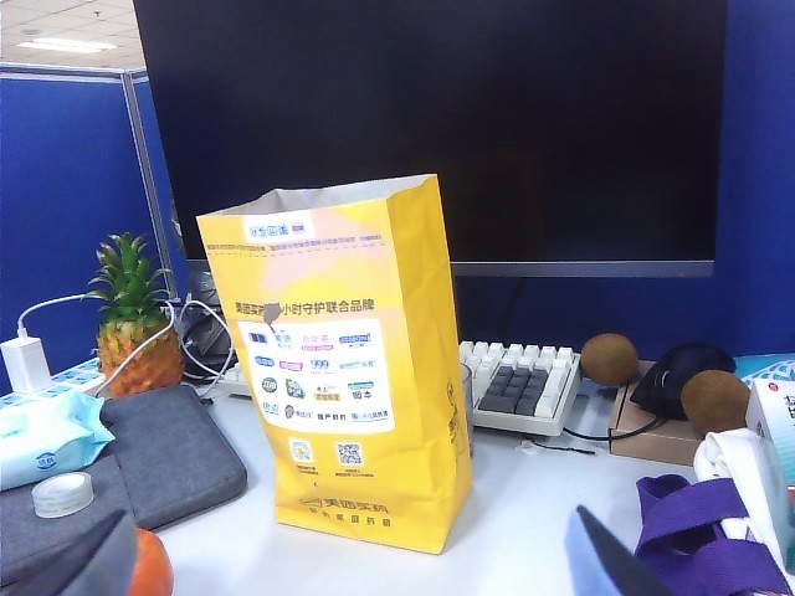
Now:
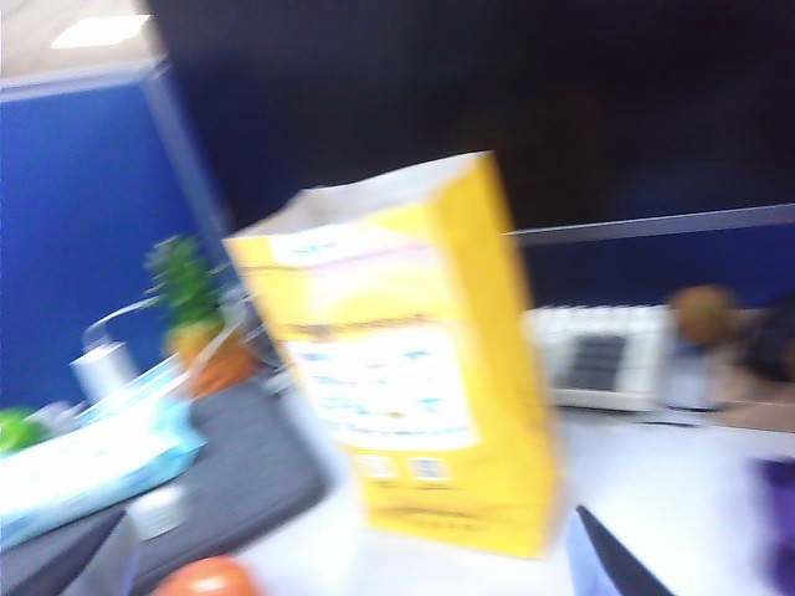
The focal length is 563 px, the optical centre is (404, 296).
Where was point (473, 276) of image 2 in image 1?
[416, 274]
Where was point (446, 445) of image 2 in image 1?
[372, 430]
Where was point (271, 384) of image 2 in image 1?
[203, 389]
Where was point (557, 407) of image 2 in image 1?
[477, 428]
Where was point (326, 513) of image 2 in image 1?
[243, 507]
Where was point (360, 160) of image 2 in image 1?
[322, 182]
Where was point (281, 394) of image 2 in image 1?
[213, 400]
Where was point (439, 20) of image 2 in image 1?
[409, 68]
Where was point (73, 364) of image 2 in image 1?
out of view
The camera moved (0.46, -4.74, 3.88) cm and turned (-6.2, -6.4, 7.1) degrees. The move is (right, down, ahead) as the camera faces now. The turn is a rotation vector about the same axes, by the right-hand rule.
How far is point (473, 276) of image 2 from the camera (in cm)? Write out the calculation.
Match in image 1: (416, 274)
Lens distortion: small
Without the rotation = (416, 274) rotated by (6.2, 6.4, -7.1) degrees = (473, 207)
Disparity in y = 207 - 276 = -69 px
Pixels from centre = 207 - 296 = -89 px
Depth = (focal length * move down - pixels from centre * move ahead) / disparity = (563 * (-4.74) - (-89) * 3.88) / (-69) = (-2668.62 - (-345.32)) / (-69) = -2323.3 / (-69) = 33.7 cm
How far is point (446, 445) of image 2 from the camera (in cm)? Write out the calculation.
Match in image 1: (372, 430)
Lens distortion: small
Without the rotation = (372, 430) rotated by (6.2, 6.4, -7.1) degrees = (448, 366)
Disparity in y = 366 - 445 = -79 px
Pixels from centre = 366 - 296 = 70 px
Depth = (focal length * move down - pixels from centre * move ahead) / disparity = (563 * (-4.74) - 70 * 3.88) / (-79) = (-2668.62 - 271.6) / (-79) = -2940.22 / (-79) = 37.2 cm
